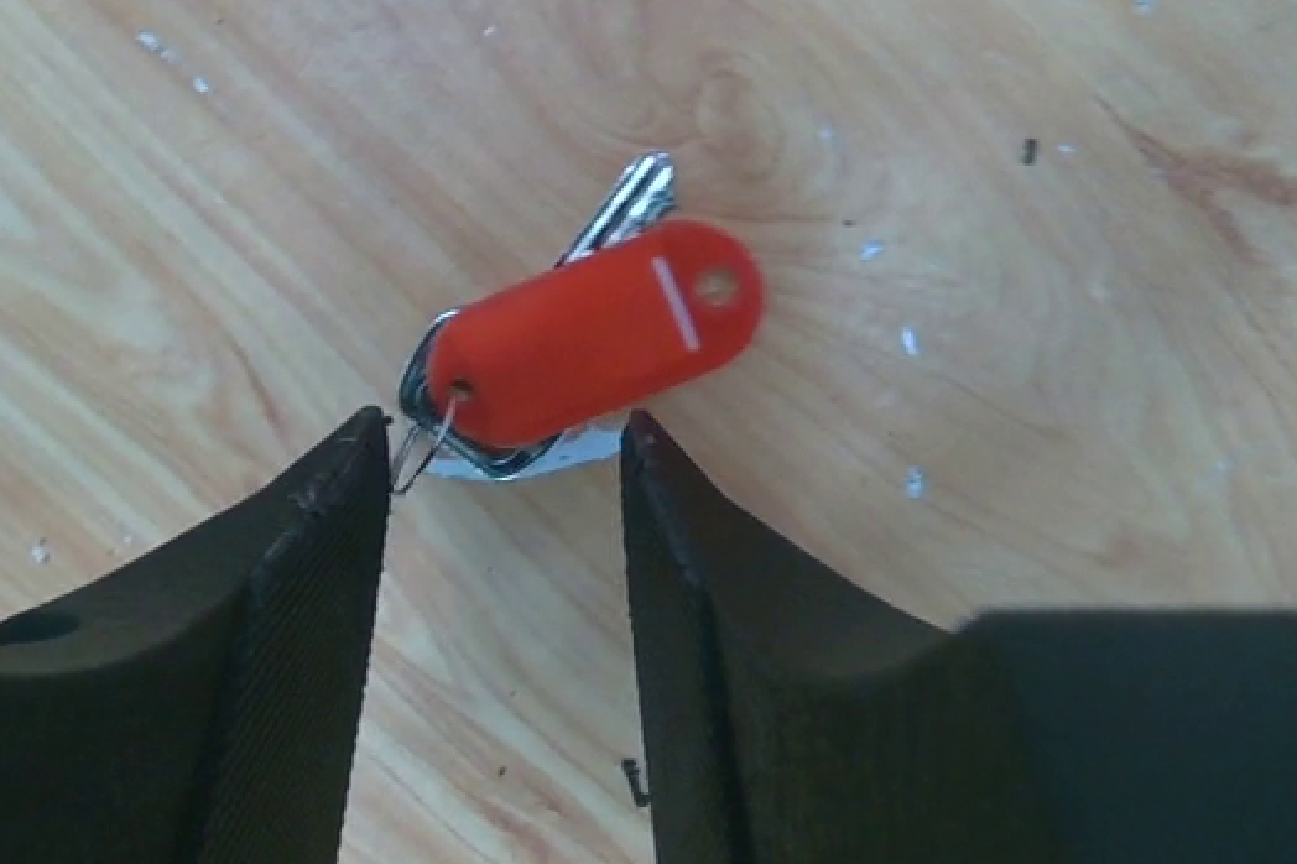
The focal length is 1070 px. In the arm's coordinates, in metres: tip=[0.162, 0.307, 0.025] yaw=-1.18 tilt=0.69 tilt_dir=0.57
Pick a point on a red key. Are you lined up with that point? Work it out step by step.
Red key: pixel (629, 320)
Spot straight below the gripper: (502, 440)
Offset right in the picture ≈ 0.017 m
Offset up in the picture ≈ 0.018 m
Picture right, in the arm's axes = (cos(yaw), sin(yaw)) = (cos(-1.18), sin(-1.18)) = (0.381, -0.925)
Picture up, in the arm's axes = (-sin(yaw), cos(yaw)) = (0.925, 0.381)
Move = offset right × picture right + offset up × picture up = 0.017 × (0.381, -0.925) + 0.018 × (0.925, 0.381) = (0.023, -0.009) m
Target = tip + move = (0.162, 0.307) + (0.023, -0.009) = (0.185, 0.298) m
Distance to move = √(0.023² + (-0.009)²) = 0.025 m
Lined up (within 0.02 m)? 0.025 ≥ 0.02, so no
